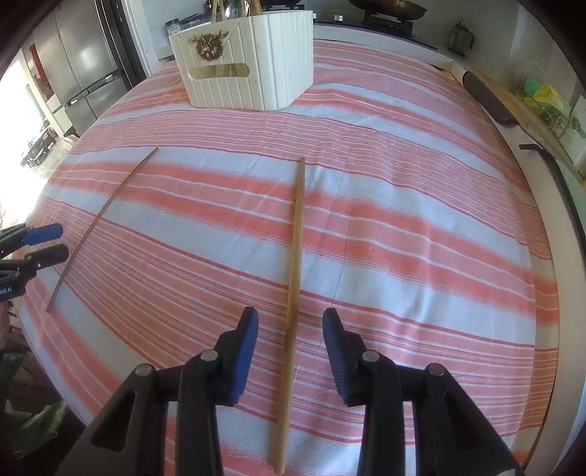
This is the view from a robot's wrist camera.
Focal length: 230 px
<question>Where along the depth axis is the spot at pixel [413, 307], counting from the camera? Reply in plain English.</question>
<answer>Looks like 12.9 centimetres.</answer>
<question>Find the distance between the spot at pixel [290, 177] and the camera. Reply in plain English.</question>
<answer>Estimated at 17.9 centimetres.</answer>
<question>Of the two, the spot at pixel [211, 206] and the spot at pixel [437, 335], which one is farther back? Reply in plain English.</question>
<answer>Probably the spot at pixel [211, 206].</answer>
<question>Could you estimate how far the spot at pixel [255, 363] is from the camera? Reply in plain English.</question>
<answer>Depth: 12.1 centimetres.</answer>
<question>how far away is the spot at pixel [277, 234] from the camera in this shot
Reply in plain English.</question>
<answer>It's roughly 15.8 centimetres from the lens.</answer>
<question>Estimate the true distance between the spot at pixel [277, 234] and the spot at pixel [290, 177]. Reply in plain English.</question>
<answer>Just about 5.5 centimetres.</answer>
<question>Could you work out the distance between the spot at pixel [255, 363] and the spot at pixel [413, 307]? Reply in plain English.</question>
<answer>It's about 10.6 centimetres.</answer>
